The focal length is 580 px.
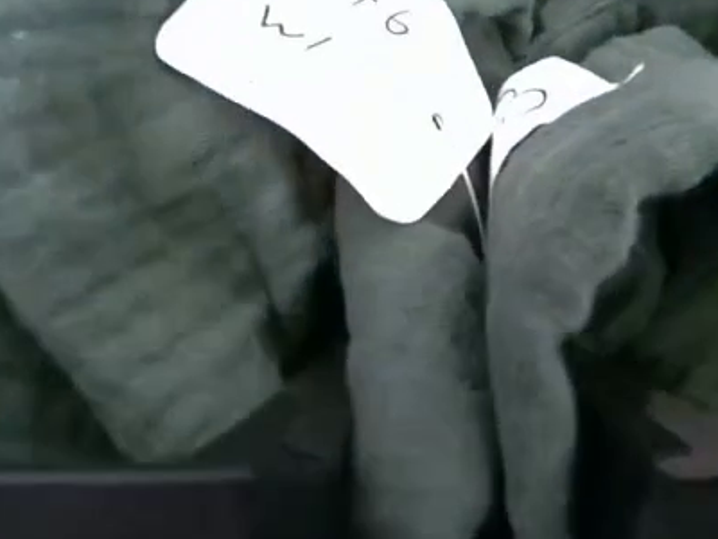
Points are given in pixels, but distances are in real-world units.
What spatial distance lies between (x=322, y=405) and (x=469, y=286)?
0.088 ft

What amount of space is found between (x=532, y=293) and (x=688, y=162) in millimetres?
28

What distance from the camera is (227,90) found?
98 mm

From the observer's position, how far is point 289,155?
0.323 ft

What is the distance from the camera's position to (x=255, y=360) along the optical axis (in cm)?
9.3

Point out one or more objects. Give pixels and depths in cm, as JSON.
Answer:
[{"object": "white paper tag", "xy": [331, 83], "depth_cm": 9.7}]

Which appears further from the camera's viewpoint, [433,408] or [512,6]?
[512,6]

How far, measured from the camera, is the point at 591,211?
7.4cm

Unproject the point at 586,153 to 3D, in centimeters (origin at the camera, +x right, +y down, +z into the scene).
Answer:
(3.1, -1.6, 7.7)

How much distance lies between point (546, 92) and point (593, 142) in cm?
1.8

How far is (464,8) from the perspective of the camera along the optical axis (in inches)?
4.15

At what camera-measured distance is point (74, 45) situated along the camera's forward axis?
0.324ft

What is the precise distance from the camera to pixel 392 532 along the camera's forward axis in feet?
0.23

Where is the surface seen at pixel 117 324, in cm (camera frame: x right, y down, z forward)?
(-3.7, 0.8, 9.2)

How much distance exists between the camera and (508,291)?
0.248 ft

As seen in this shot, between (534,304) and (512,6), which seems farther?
(512,6)
